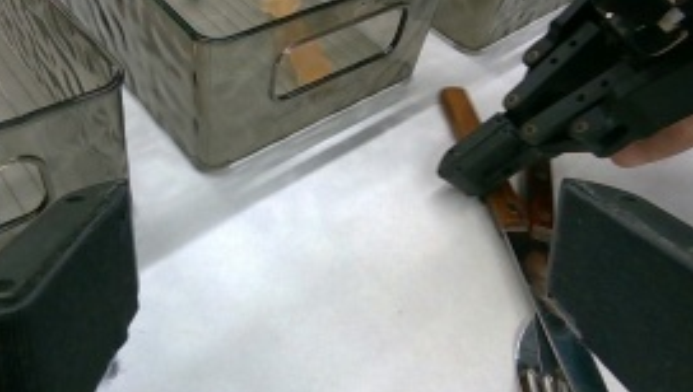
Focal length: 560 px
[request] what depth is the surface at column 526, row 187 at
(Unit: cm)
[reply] 27.9 cm.
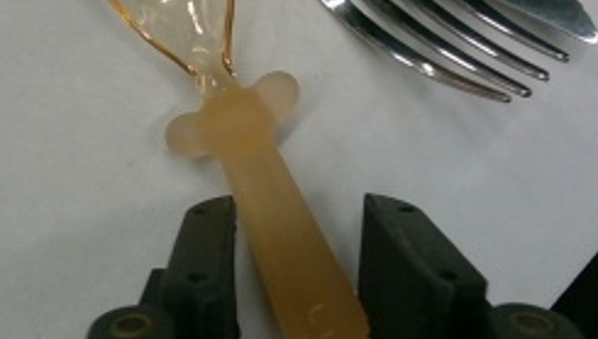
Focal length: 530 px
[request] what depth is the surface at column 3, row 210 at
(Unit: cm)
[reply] 10.0 cm.
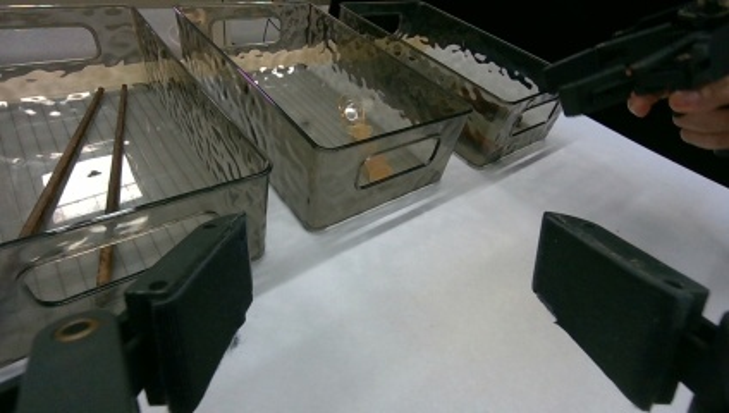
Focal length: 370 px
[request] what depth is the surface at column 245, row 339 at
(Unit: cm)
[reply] 21.1 cm.
